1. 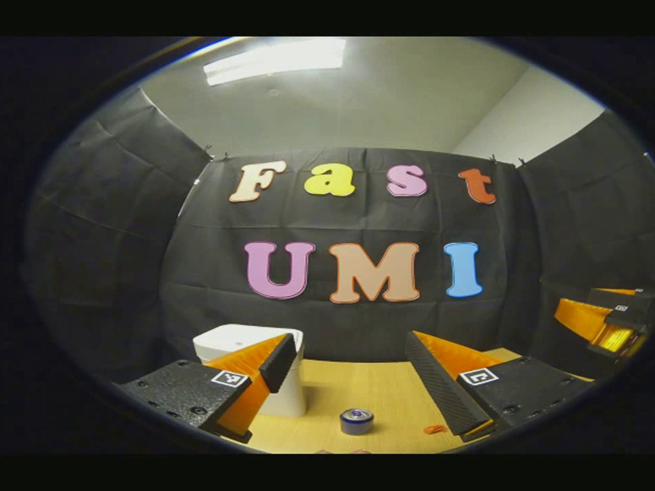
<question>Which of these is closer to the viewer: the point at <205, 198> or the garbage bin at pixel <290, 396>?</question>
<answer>the garbage bin at pixel <290, 396></answer>
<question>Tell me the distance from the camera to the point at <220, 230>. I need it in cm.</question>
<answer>91.9 centimeters</answer>
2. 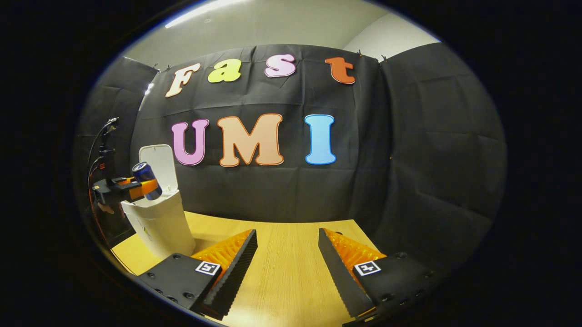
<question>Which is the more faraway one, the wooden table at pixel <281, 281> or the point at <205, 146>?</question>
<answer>the point at <205, 146></answer>
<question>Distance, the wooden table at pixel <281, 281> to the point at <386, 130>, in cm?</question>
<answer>102.6 centimeters</answer>
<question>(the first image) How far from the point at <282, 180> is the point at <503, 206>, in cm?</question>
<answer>104.7 centimeters</answer>
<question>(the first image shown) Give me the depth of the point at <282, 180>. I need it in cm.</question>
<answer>95.7 centimeters</answer>
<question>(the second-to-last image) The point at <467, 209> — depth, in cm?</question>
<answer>76.6 centimeters</answer>
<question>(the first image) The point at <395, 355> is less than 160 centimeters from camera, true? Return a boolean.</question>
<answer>true</answer>
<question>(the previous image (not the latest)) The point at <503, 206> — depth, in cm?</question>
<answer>71.9 centimeters</answer>
